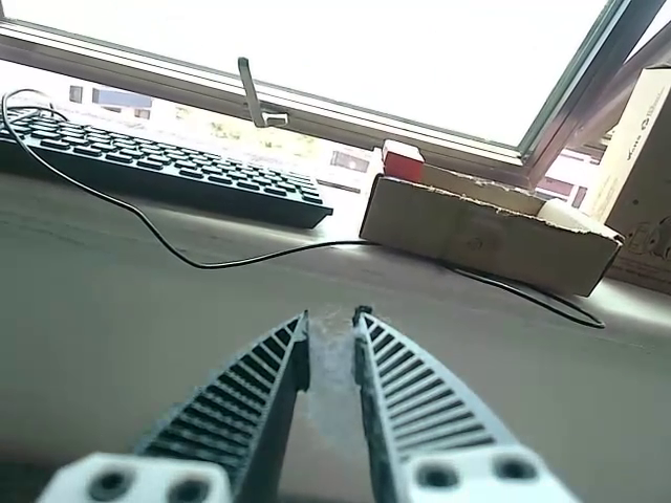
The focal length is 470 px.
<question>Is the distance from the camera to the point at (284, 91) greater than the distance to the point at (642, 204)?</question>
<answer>yes</answer>
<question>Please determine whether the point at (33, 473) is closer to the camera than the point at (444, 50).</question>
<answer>yes</answer>
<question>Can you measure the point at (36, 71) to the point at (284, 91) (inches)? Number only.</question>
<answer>14.1</answer>
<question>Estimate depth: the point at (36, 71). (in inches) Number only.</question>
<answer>27.0</answer>
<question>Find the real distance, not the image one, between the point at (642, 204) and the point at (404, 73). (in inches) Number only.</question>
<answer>15.0</answer>
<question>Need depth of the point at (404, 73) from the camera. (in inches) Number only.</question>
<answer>26.8</answer>
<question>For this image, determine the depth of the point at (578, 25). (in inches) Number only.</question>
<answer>24.5</answer>
